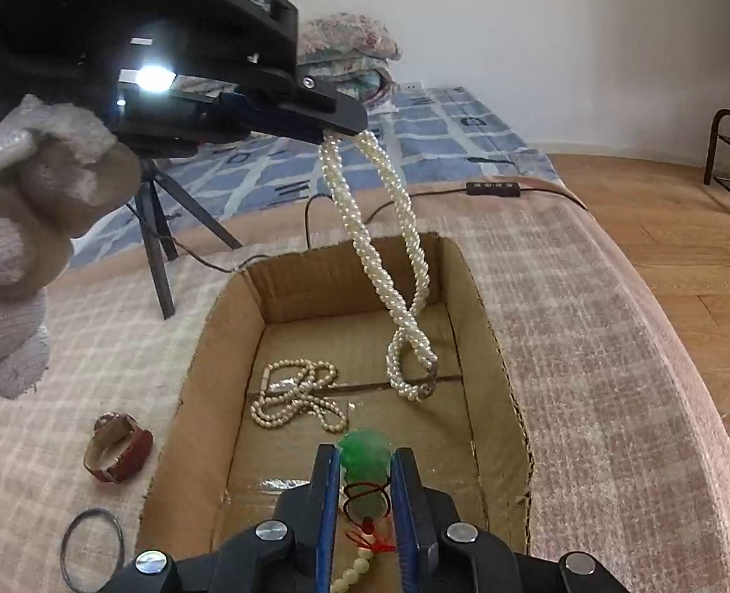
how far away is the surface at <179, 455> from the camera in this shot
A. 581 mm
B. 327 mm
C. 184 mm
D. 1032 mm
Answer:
C
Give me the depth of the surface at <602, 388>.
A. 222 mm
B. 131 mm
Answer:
A
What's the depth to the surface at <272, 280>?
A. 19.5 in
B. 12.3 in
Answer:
B
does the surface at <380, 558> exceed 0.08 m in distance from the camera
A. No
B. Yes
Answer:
B
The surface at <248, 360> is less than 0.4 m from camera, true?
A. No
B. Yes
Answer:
B
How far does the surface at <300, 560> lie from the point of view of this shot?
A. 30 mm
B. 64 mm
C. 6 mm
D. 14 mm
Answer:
B
